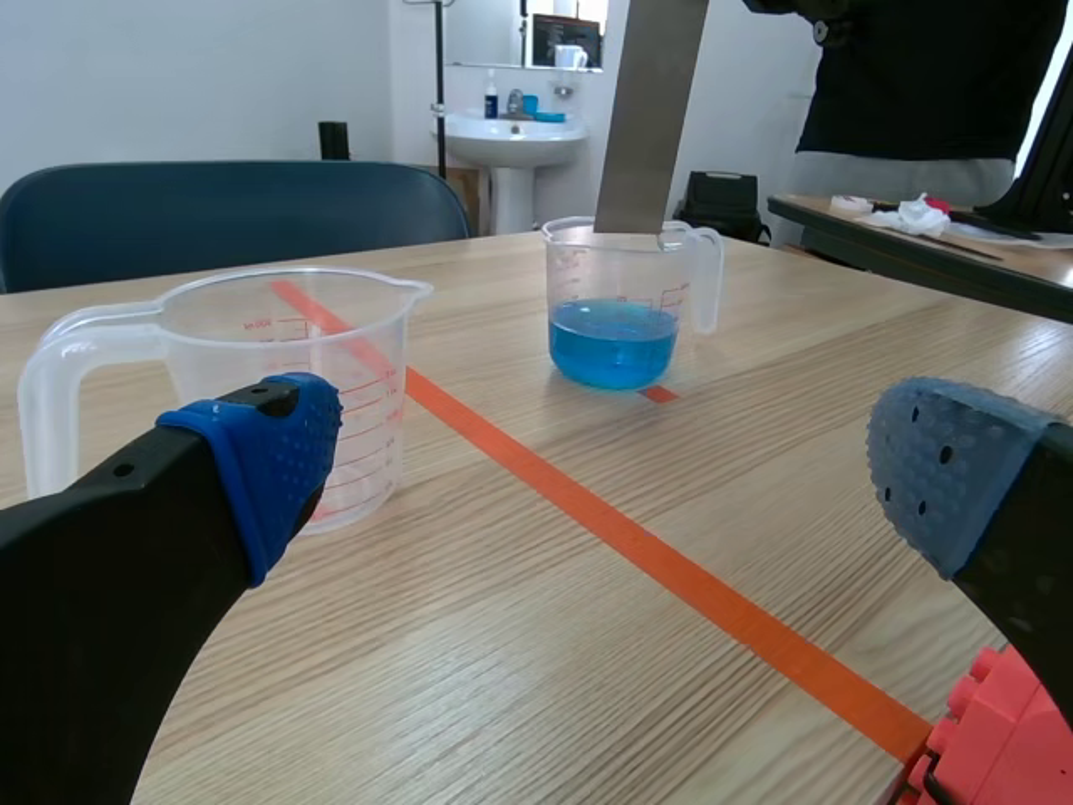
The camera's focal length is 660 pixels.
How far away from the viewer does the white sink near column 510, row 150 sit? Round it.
Approximately 229 cm
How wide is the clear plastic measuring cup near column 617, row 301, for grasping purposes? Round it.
Approximately 9 cm
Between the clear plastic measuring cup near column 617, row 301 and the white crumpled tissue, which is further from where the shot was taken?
The white crumpled tissue
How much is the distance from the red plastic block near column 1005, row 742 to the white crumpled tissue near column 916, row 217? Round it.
Approximately 103 cm
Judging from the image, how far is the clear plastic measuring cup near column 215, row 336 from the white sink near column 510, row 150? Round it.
Approximately 221 cm
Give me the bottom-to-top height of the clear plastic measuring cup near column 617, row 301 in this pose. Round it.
Approximately 9 cm
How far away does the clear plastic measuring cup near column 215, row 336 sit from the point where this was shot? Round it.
Approximately 27 cm
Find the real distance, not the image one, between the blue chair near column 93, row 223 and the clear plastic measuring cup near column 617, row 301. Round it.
Approximately 50 cm
